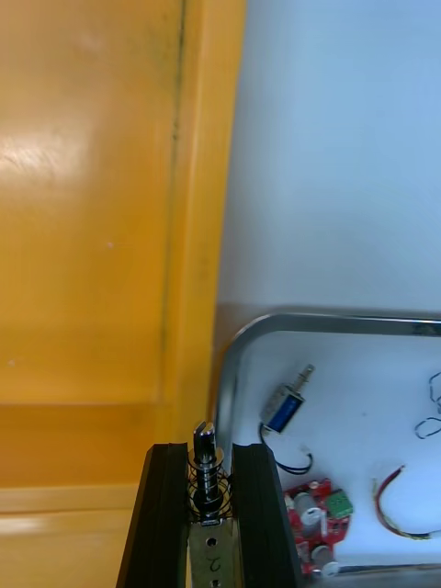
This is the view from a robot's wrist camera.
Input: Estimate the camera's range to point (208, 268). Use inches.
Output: 6.3in or so.
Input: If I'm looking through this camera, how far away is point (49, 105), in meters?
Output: It's about 0.192m away.
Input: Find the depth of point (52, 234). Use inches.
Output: Somewhere near 8.3in.
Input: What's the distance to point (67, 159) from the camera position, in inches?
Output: About 7.9in from the camera.
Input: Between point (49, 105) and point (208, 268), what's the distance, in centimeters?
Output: I get 12.8cm.
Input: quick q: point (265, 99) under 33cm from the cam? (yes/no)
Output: yes
